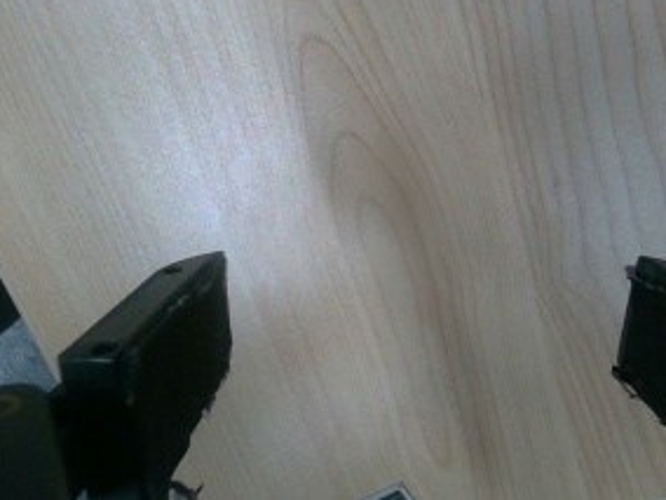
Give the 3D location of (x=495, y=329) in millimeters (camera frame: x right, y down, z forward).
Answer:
(57, 28, 173)

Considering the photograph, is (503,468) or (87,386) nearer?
(87,386)

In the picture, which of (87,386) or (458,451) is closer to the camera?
(87,386)

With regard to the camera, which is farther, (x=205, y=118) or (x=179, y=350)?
(x=205, y=118)

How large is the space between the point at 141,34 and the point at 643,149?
0.521 ft

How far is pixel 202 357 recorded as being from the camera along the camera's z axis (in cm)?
8.7

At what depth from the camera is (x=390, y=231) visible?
0.167 meters

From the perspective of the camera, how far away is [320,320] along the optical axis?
177 mm

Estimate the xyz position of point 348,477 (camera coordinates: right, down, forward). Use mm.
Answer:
(6, 87, 192)

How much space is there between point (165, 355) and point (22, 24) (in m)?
0.137

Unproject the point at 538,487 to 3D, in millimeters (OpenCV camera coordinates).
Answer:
(79, 91, 188)

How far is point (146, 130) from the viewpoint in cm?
16.6

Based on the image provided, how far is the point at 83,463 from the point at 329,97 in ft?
0.398

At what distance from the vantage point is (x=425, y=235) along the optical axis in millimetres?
167

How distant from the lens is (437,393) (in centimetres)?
18.1

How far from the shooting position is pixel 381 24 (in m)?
0.152

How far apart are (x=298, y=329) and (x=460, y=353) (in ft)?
0.189

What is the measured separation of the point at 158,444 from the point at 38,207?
13.1 cm

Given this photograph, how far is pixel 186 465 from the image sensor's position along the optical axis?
195mm

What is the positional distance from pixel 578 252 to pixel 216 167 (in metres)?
0.122

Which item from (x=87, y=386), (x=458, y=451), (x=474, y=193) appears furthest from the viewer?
(x=458, y=451)

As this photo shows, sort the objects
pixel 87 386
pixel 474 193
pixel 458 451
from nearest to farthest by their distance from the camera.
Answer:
pixel 87 386 → pixel 474 193 → pixel 458 451

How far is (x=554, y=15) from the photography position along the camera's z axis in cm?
14.7
